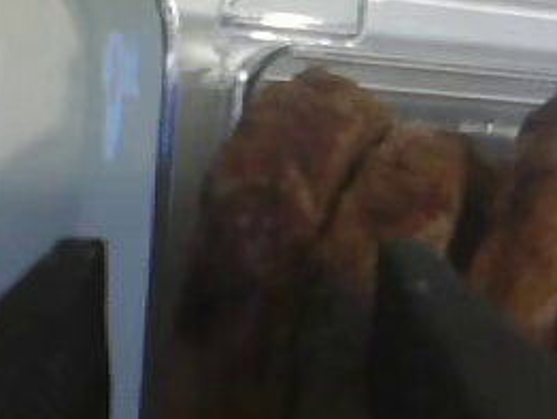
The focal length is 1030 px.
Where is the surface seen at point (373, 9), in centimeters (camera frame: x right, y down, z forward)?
(1.8, -3.8, 19.7)

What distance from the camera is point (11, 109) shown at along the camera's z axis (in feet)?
0.583

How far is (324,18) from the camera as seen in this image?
194 mm

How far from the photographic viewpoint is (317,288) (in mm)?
137

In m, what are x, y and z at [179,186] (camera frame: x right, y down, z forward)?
(-0.018, -0.004, 0.190)

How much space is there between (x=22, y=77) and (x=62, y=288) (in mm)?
84

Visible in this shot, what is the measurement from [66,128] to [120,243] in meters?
0.022

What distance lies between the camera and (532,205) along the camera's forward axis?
0.502ft

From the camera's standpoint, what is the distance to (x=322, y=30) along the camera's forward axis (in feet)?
0.637

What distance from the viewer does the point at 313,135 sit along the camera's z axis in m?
0.141

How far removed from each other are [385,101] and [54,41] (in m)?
0.065

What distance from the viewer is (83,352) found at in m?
0.106

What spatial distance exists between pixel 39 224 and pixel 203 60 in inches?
1.63

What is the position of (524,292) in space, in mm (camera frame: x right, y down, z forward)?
(34, 11, 148)

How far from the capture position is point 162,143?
0.163 meters

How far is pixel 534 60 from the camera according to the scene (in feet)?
0.690
